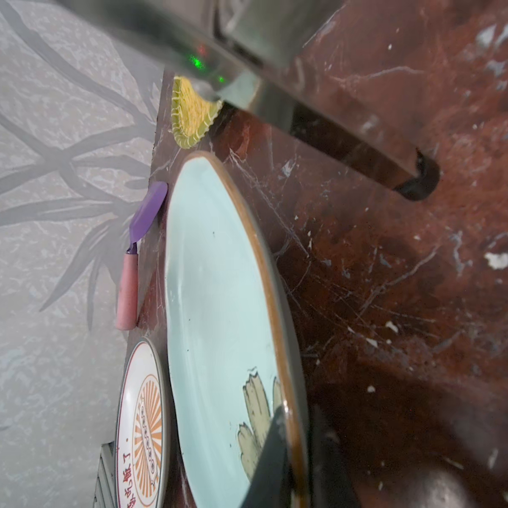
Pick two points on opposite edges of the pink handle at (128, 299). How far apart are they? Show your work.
Actual span ≈ 10.0 cm
Endpoints: (125, 330), (133, 254)
Apparent span = √((133 − 125)² + (330 − 254)²) = 76 px
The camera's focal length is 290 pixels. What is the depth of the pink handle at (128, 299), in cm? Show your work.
Depth = focal length × actual span / apparent span = 290 × 10.0 / 76 = 38.2 cm
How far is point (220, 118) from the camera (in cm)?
27.5
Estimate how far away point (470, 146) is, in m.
0.099
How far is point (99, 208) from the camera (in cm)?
49.5
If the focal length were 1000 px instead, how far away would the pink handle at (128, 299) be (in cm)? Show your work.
Depth = focal length × actual span / apparent span = 1000 × 10.0 / 76 = 131.6 cm
